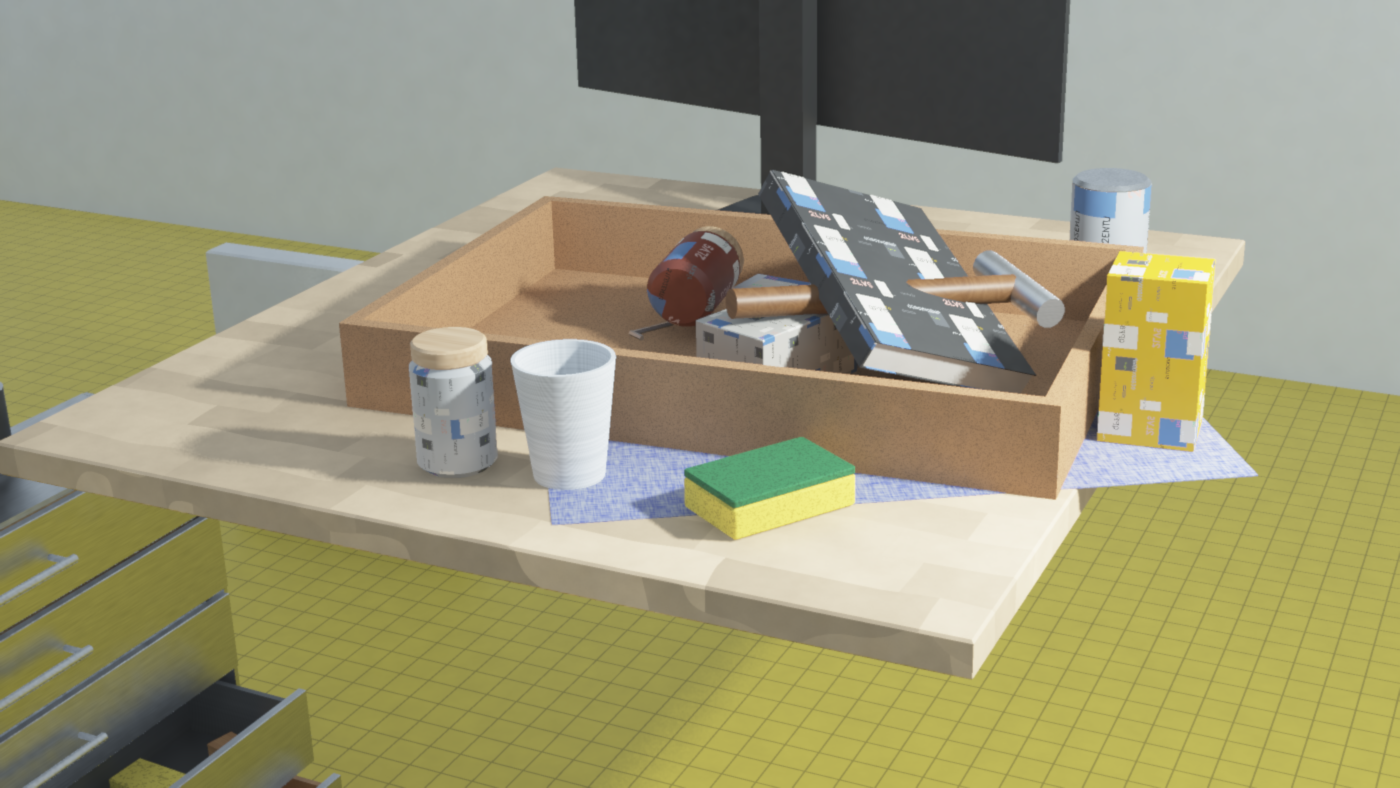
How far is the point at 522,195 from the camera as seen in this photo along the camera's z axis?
217.4 cm

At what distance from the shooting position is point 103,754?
7.685 ft

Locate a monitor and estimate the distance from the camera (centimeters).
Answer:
(842,69), 190.4 centimeters

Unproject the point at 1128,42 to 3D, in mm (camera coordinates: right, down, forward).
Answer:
(926, -759, 4028)

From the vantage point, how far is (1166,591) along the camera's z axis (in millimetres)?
3229

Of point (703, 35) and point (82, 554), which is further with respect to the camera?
point (82, 554)

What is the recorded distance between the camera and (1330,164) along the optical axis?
12.881 ft

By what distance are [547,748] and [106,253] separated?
293.8 centimetres

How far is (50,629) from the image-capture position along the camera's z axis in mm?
2227

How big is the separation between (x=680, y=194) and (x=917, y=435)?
0.831m

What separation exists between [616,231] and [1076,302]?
46.1cm

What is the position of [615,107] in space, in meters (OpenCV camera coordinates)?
(-0.211, -0.716, 4.658)

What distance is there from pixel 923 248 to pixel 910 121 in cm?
27.6

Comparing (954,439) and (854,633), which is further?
(954,439)

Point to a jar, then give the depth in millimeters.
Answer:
(453, 402), 1406 millimeters

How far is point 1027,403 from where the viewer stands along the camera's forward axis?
53.33 inches

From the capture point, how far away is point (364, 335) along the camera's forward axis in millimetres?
1544

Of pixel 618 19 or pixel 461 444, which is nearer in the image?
pixel 461 444

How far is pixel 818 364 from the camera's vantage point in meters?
1.551
